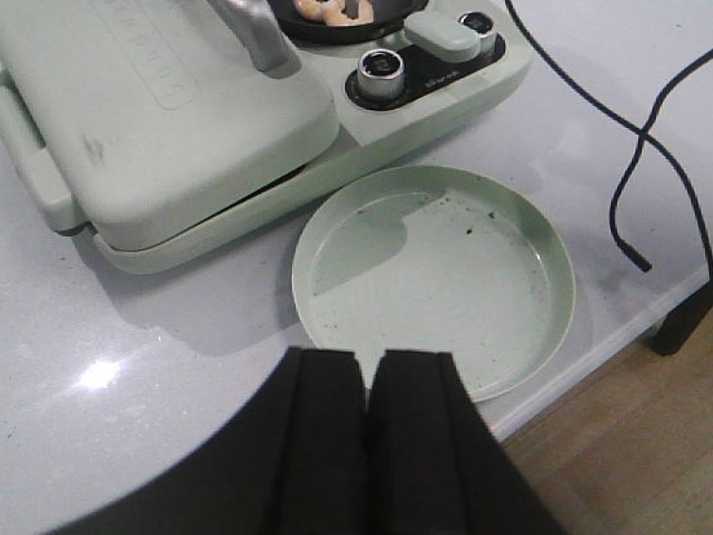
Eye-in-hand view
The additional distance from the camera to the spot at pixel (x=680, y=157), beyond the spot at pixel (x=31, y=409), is 10.6 cm.
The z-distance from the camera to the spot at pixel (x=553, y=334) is 40.2 cm.
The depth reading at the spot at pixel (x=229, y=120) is 37.7 cm.
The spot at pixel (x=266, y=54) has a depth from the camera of 38.6 cm.
